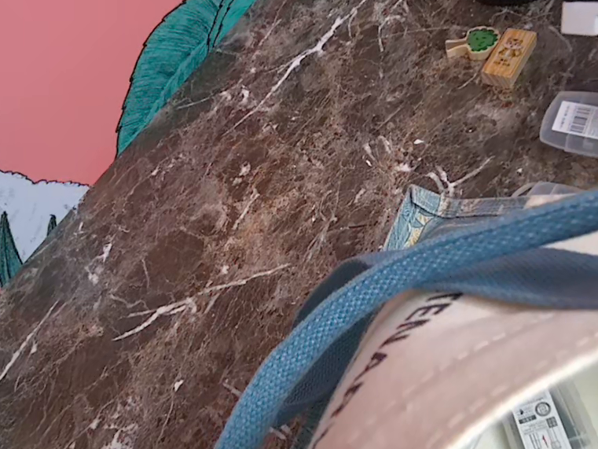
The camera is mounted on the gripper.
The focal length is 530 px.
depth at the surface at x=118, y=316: 51 centimetres
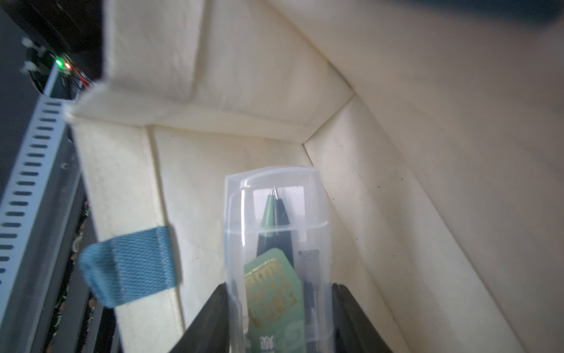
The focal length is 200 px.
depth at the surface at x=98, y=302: 22 centimetres
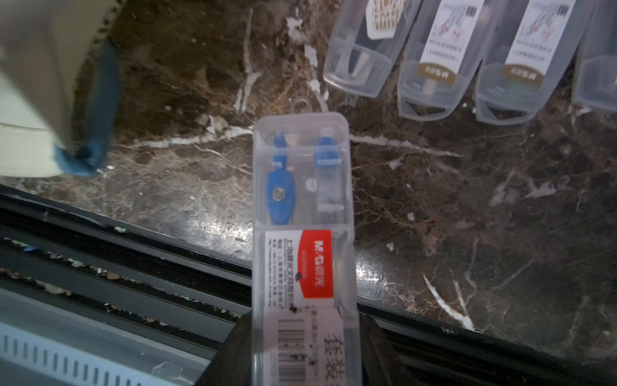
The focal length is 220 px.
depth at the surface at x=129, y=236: 19 centimetres
